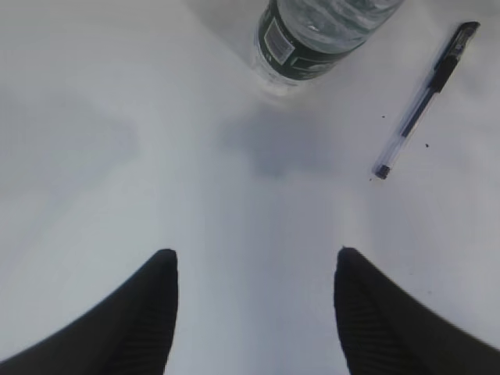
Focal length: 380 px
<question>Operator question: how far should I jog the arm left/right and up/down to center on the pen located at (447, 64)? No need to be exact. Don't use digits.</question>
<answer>right by fifteen centimetres / up by four centimetres</answer>
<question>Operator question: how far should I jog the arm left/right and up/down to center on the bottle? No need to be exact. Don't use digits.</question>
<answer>right by three centimetres / up by seven centimetres</answer>
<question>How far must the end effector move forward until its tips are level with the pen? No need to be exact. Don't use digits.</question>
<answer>twenty-two centimetres</answer>
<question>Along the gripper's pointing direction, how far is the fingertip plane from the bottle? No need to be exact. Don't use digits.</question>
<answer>eleven centimetres</answer>
